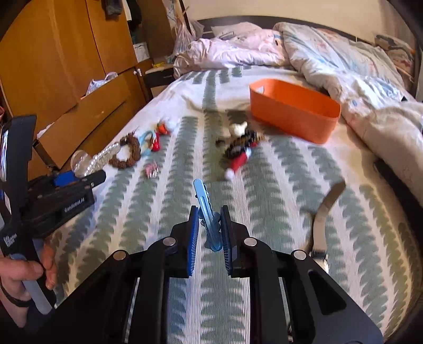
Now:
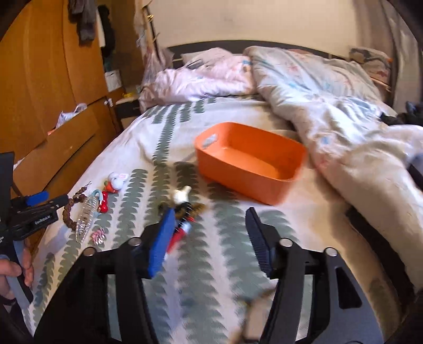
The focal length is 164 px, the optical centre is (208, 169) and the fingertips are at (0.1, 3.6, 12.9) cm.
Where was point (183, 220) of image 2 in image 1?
[247, 145]
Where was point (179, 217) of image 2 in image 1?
[243, 141]
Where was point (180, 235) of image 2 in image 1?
[244, 160]
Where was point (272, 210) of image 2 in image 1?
[318, 146]
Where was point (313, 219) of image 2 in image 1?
[350, 159]
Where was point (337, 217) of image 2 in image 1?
[367, 162]
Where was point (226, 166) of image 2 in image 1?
[280, 105]
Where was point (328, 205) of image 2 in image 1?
[359, 152]
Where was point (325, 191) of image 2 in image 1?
[356, 141]
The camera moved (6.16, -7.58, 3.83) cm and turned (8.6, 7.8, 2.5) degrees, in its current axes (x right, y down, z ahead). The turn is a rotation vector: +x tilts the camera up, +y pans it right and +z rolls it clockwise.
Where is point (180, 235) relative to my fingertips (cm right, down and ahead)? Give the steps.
Match in image 1: (244, 160)
Lens distortion: too large to triangulate
Estimated depth ≈ 22.2 cm
Right of the camera ≈ -4.1 cm
Down from the camera ≈ 9.6 cm
Offset = (right, down, depth) - fingertips = (-4.1, 9.6, 22.2) - (0.1, 3.6, 12.9) = (-4.2, 6.0, 9.3) cm
Between the fingers? no
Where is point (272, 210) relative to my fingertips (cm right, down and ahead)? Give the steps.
Match in image 1: (318, 146)
Lens distortion: too large to triangulate
Estimated depth ≈ 24.1 cm
Right of the camera ≈ 10.2 cm
Down from the camera ≈ 6.4 cm
Offset = (right, down, depth) - fingertips = (10.2, 6.4, 24.1) - (0.1, 3.6, 12.9) = (10.1, 2.8, 11.2) cm
Between the fingers? no
